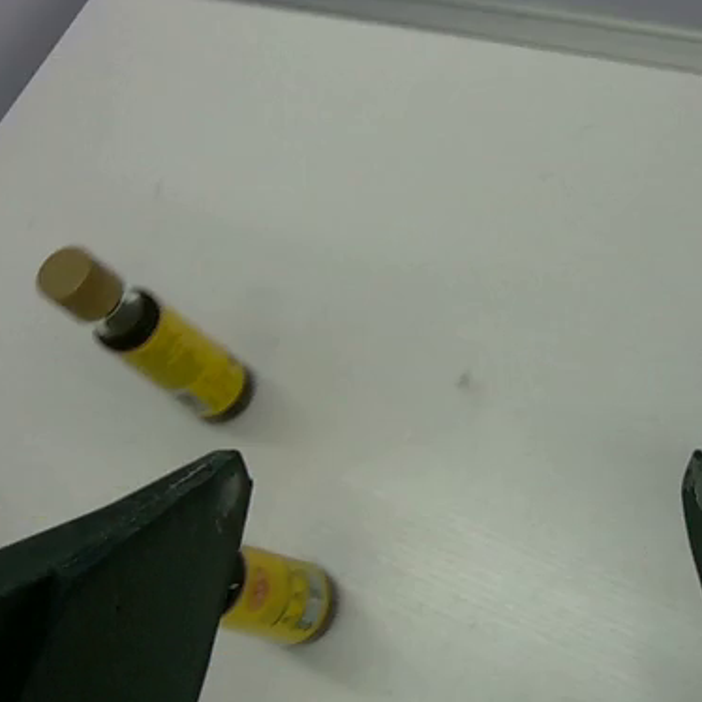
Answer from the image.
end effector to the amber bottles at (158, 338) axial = 17.1 cm.
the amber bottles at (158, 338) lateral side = Left.
